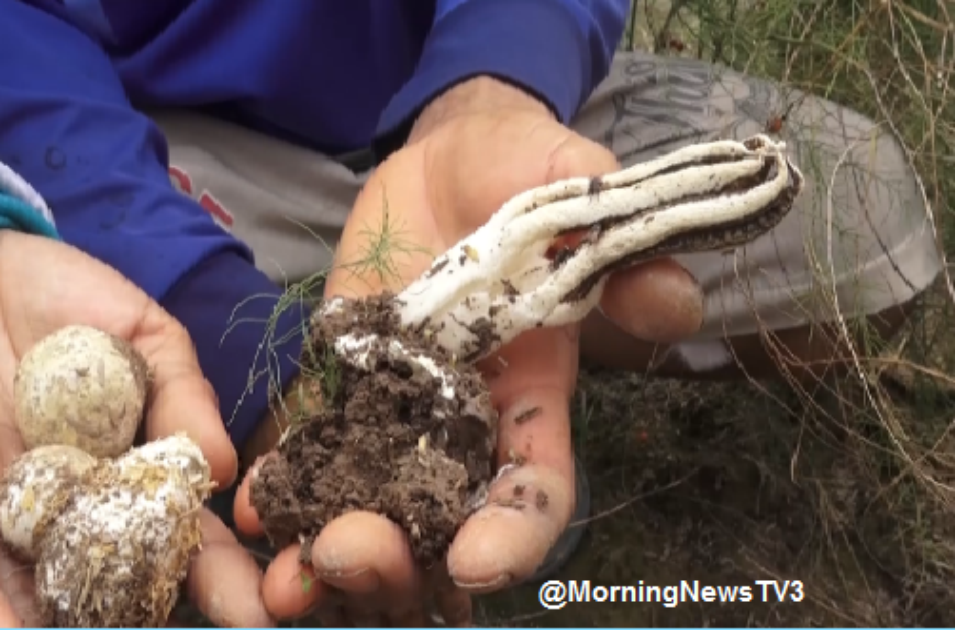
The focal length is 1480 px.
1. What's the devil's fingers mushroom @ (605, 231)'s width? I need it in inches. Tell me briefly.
Approximately 1.1 in.
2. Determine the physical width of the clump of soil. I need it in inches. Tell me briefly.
My estimate is 2.9 in.
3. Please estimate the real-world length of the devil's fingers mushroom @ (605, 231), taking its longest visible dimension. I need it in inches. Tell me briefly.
4.8 in.
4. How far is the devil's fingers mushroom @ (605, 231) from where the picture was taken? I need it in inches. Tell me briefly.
16.9 in.
